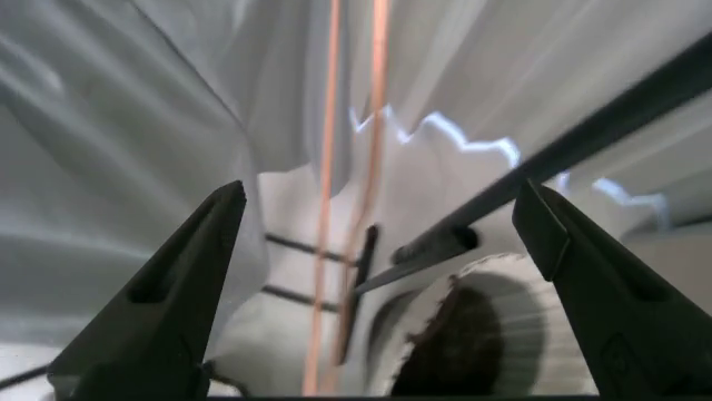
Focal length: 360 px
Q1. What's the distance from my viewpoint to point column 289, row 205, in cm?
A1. Maybe 113.1 centimeters.

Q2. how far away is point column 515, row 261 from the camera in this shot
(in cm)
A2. Somewhere near 70.8 centimeters.

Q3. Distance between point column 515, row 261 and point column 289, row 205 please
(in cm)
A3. Looks like 68.0 centimeters.

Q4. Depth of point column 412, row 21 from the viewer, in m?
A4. Estimated at 0.909 meters.

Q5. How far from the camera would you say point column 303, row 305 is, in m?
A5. Roughly 1.029 meters.

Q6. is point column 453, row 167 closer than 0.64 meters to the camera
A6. No.

